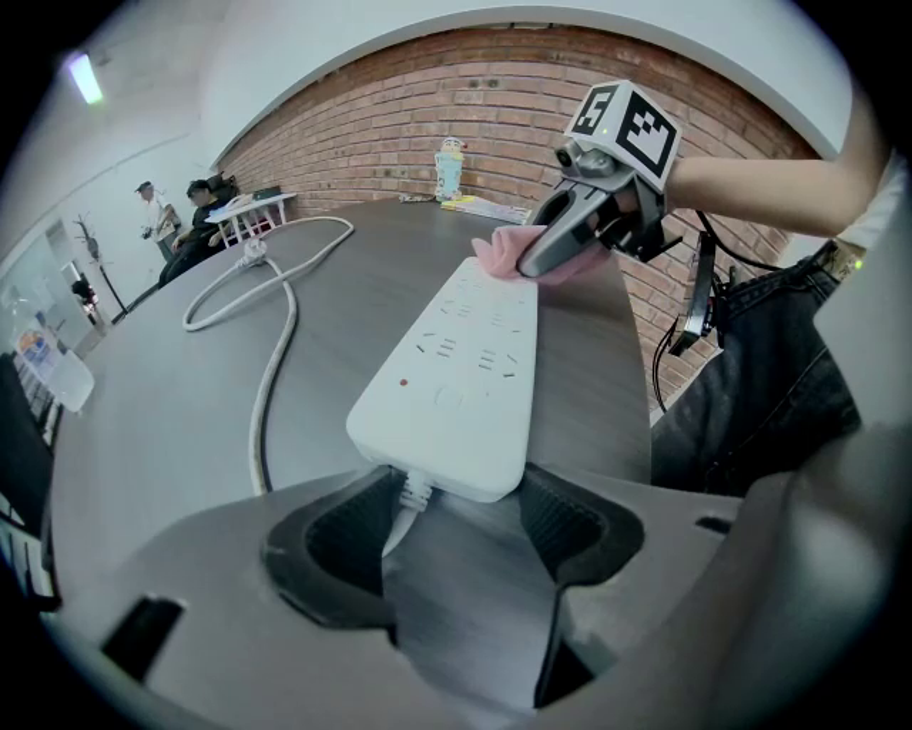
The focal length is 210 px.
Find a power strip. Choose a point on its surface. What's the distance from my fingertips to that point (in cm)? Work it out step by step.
Where the fingertips would meet: at (471, 460), depth ≈ 11.0 cm
Power strip: at (458, 374), depth ≈ 11.7 cm
Ahead = object depth - fingertip depth = 11.7 - 11.0 = 0.7 cm
Right of the fingertips ≈ -0.7 cm
Down from the fingertips ≈ -4.7 cm
Total distance = √(ahead² + right² + down²) = √(0.7² + (-0.7)² + (-4.7)²) = 4.8 cm
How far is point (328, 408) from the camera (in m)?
0.13
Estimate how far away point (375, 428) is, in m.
0.07
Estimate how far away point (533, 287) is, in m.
0.20
